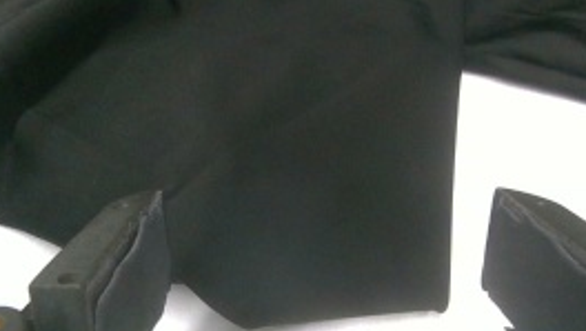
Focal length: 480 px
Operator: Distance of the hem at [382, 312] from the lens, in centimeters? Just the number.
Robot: 14.9
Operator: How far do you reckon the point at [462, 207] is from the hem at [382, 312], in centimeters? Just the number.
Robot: 5.4
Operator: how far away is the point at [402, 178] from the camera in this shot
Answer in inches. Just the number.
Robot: 6.8
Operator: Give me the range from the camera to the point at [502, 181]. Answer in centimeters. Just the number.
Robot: 18.8
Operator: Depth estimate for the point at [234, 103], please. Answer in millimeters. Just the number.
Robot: 173
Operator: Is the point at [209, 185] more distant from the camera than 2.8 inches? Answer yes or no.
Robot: Yes
